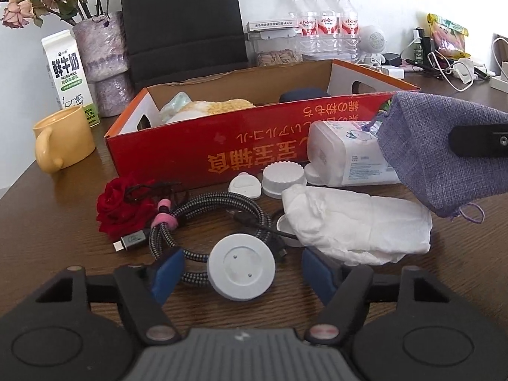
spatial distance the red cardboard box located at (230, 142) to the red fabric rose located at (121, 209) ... 11.0 centimetres
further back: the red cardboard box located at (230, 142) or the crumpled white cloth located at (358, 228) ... The red cardboard box
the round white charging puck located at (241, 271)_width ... 3.9 centimetres
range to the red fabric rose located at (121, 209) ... 20.8 centimetres
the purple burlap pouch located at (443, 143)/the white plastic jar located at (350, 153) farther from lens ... The white plastic jar
